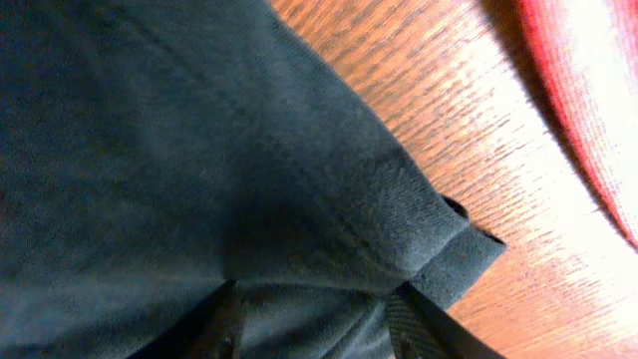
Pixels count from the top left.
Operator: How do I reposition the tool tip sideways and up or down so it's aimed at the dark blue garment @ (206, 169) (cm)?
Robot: Move 2.8 cm to the left and 3.9 cm up to align with the dark blue garment.
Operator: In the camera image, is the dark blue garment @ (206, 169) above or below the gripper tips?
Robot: In the camera image, the dark blue garment @ (206, 169) is above the gripper tips.
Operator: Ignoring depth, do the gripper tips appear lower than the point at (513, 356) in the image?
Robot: No.
